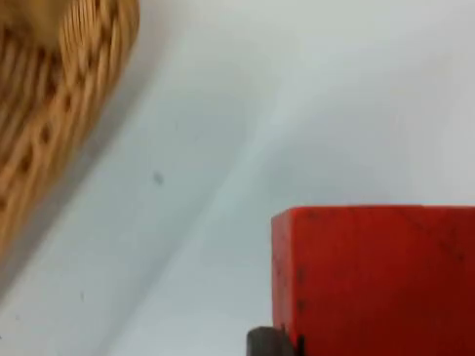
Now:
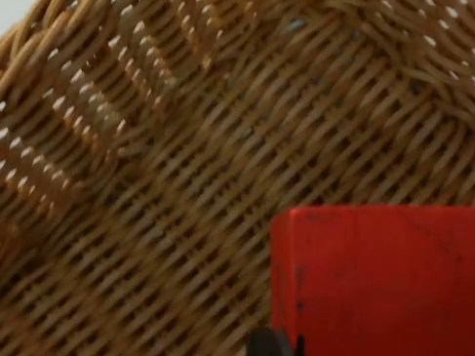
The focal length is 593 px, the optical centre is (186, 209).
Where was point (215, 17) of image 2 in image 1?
out of view
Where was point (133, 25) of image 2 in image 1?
out of view
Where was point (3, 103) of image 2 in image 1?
out of view
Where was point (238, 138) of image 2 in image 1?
out of view
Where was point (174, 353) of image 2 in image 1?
out of view
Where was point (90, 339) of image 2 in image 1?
out of view
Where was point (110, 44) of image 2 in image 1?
out of view
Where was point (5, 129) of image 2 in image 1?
out of view
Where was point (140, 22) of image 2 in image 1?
out of view
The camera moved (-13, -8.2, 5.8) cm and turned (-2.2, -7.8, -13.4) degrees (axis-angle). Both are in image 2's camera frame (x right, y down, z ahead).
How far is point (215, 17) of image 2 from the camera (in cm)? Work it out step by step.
Match in image 1: out of view, so can't triangulate
Depth by eye ≈ 19.8 cm
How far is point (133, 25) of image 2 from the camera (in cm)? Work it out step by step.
Match in image 1: out of view, so can't triangulate
Depth by eye ≈ 17.7 cm
